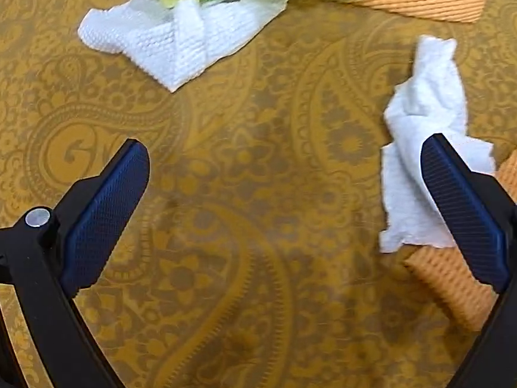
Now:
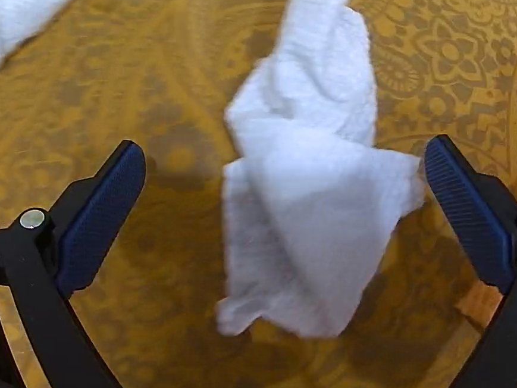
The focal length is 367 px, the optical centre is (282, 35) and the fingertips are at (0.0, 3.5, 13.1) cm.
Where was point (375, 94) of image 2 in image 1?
[466, 107]
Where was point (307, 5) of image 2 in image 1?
[431, 51]
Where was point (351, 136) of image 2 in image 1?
[456, 130]
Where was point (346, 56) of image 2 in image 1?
[451, 83]
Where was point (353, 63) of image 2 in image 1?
[454, 88]
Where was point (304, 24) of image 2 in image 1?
[431, 62]
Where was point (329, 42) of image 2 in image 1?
[445, 74]
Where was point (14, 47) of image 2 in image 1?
[213, 61]
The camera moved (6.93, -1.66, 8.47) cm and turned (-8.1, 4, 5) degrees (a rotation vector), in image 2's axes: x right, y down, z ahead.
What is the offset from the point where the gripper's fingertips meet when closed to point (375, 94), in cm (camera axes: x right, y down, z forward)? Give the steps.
In image 1: (466, 107)
Lens distortion: too large to triangulate
Depth ~ 14.0 cm
Right of the camera ~ 3.7 cm
Down from the camera ~ 2.3 cm
Offset = (right, down, depth) - fingertips = (3.7, 2.3, 14.0) - (0.0, 3.5, 13.1) = (3.7, -1.2, 0.9) cm
Between the fingers? maybe
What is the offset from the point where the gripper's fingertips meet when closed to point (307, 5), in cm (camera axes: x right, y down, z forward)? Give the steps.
In image 1: (431, 51)
Lens distortion: too large to triangulate
Depth ~ 13.9 cm
Right of the camera = (x - centre x) * depth / focal length = (307 - 282) * 13.9 / 367 = 0.9 cm
Down from the camera = (y - centre y) * depth / focal length = (5 - 35) * 13.9 / 367 = -1.1 cm
Offset = (right, down, depth) - fingertips = (0.9, -1.1, 13.9) - (0.0, 3.5, 13.1) = (0.9, -4.6, 0.8) cm
Between the fingers? no
